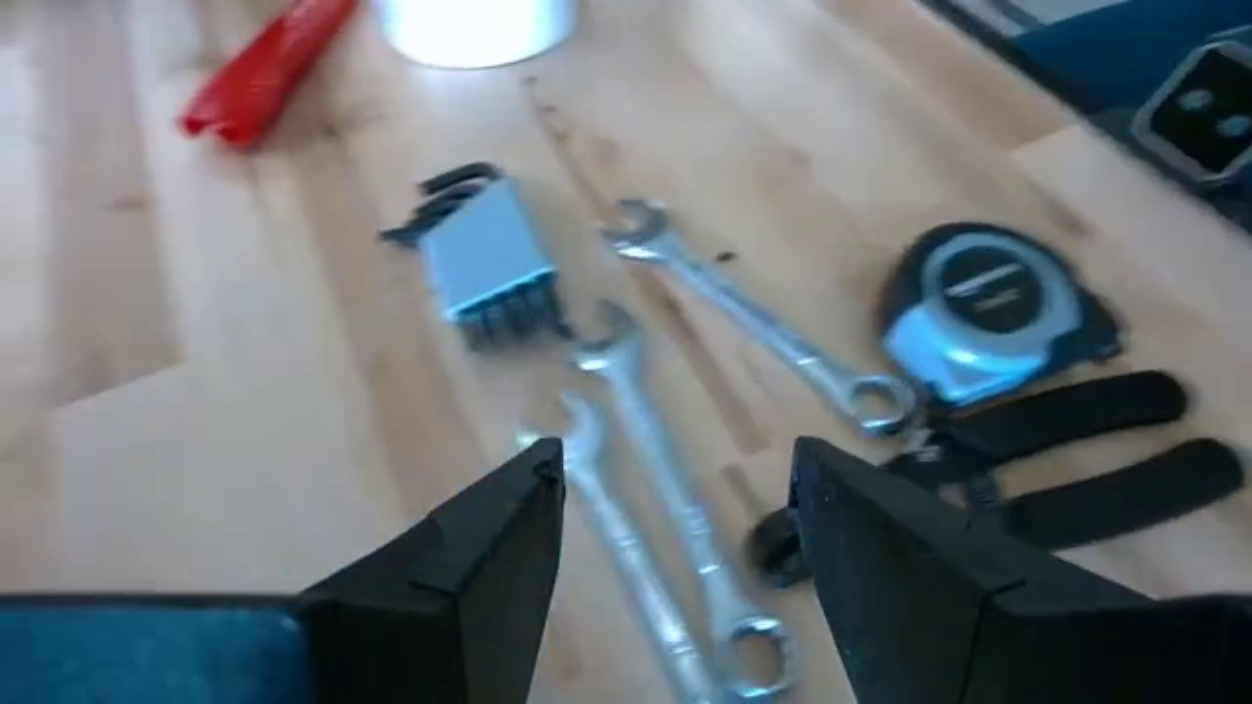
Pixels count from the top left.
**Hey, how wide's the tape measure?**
About 0.066 meters

